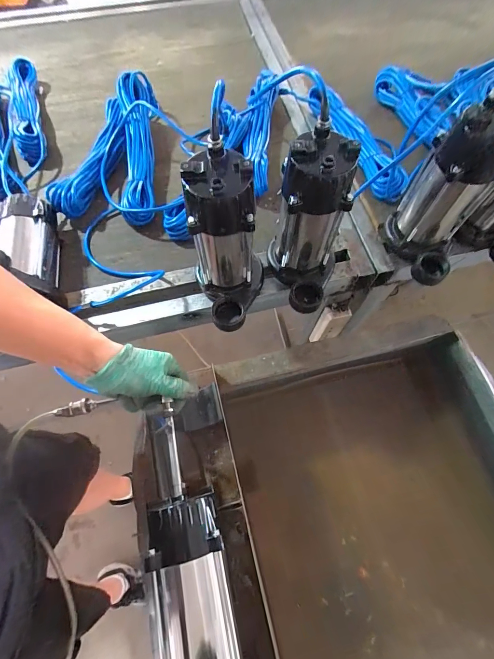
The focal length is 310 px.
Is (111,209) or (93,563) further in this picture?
(93,563)

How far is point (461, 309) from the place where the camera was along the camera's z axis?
1440mm

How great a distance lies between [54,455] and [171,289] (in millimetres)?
394

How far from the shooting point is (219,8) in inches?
41.81

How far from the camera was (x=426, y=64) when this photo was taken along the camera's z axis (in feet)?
3.167

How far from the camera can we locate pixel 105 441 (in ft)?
4.083

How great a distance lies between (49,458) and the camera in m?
0.599

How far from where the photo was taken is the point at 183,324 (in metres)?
0.596

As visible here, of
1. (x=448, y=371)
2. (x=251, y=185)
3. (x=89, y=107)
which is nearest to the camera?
(x=251, y=185)

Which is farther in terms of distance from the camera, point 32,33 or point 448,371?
point 32,33

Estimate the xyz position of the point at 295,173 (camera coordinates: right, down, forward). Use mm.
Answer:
(61, -196, 395)

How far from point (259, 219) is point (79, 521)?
4.084 feet

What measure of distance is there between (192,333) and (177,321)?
74.7 cm

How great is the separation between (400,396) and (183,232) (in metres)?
0.590

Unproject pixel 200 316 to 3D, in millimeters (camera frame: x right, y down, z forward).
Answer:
(-86, -25, 585)

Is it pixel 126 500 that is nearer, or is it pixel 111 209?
pixel 111 209

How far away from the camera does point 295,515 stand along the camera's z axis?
682mm

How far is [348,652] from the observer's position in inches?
21.04

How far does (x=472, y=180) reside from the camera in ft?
1.489

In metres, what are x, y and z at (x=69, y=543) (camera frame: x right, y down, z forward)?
(-0.636, 0.769, 1.127)

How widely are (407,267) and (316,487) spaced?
507 millimetres

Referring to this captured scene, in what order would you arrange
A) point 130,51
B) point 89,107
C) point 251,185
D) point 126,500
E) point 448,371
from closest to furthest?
point 251,185 < point 448,371 < point 89,107 < point 130,51 < point 126,500

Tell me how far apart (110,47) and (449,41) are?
988mm
